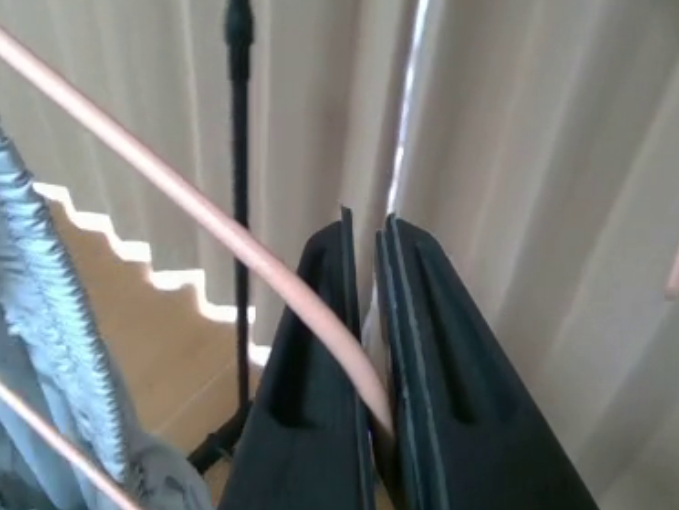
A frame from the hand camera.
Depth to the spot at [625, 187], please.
26.4 in
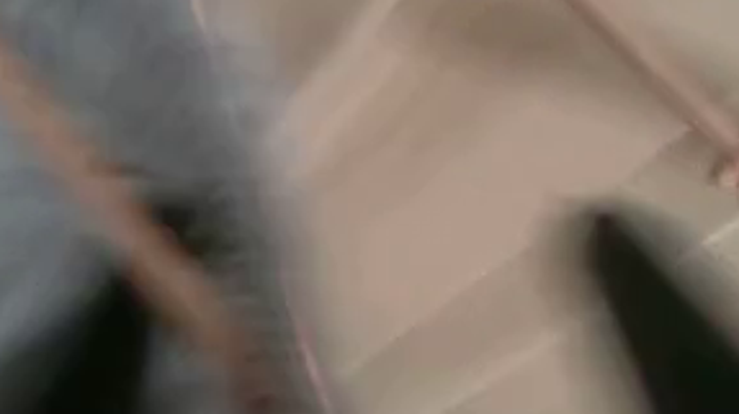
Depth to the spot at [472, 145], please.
19.3 in
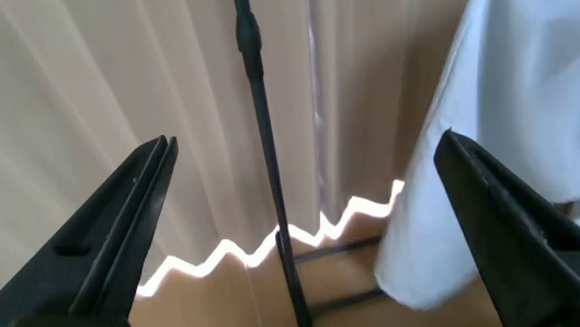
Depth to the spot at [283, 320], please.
43.0 in
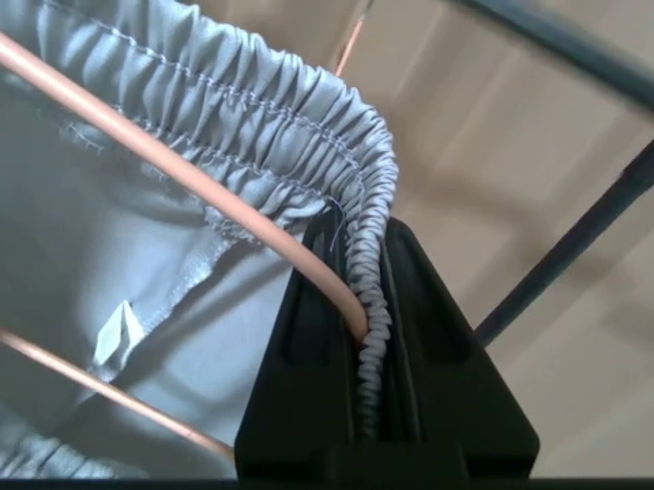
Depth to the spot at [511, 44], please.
19.1 in
